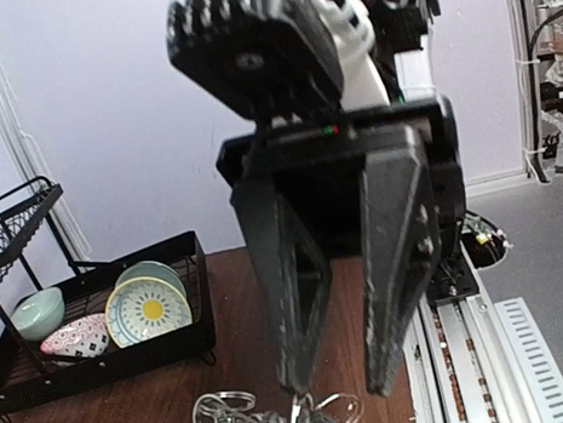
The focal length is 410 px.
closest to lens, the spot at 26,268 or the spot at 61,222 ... spot at 26,268
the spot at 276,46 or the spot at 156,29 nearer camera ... spot at 276,46
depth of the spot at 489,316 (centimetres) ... 43.6
